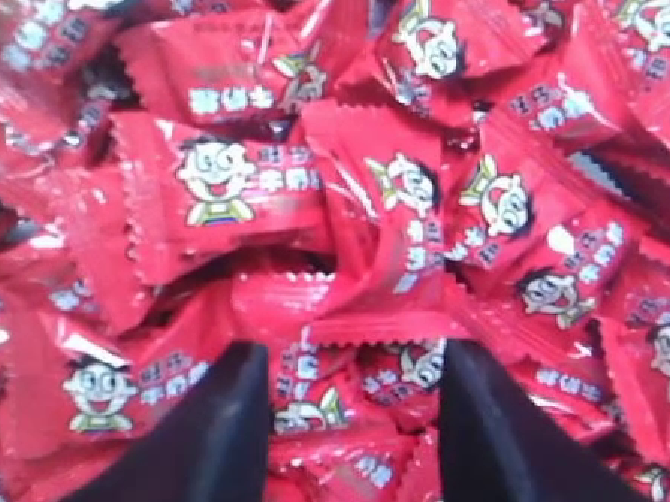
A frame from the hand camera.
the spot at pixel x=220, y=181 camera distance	125 mm.
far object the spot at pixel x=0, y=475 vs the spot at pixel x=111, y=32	The spot at pixel x=0, y=475.
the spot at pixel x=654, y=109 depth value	129 mm.
